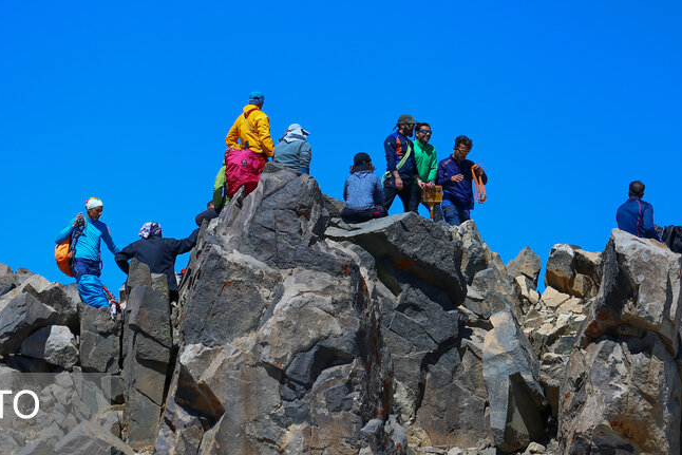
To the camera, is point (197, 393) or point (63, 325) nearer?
point (197, 393)

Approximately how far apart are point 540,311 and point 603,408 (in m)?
6.90

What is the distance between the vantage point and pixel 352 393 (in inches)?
778

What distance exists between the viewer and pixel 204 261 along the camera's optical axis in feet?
71.5

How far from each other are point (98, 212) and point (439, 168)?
7332 millimetres

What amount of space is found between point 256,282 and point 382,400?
2.79 m

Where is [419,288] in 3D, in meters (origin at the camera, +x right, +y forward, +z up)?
(1.51, 25.24, -1.18)

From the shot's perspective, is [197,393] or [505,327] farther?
[505,327]

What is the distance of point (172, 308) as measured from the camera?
2443 centimetres

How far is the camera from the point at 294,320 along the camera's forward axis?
65.7 feet

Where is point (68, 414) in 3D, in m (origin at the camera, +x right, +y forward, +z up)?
(-4.93, 23.38, -3.38)

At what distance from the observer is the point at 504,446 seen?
2338 centimetres

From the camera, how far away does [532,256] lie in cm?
3004

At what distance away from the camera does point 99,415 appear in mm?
23500

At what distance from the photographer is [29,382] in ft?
78.6

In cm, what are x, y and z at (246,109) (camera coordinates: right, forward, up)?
(-187, 2576, 234)

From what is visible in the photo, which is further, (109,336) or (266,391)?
(109,336)

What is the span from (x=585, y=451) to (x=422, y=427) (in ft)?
11.8

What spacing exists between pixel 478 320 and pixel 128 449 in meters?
7.76

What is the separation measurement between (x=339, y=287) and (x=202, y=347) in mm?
2417

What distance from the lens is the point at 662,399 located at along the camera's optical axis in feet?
69.2
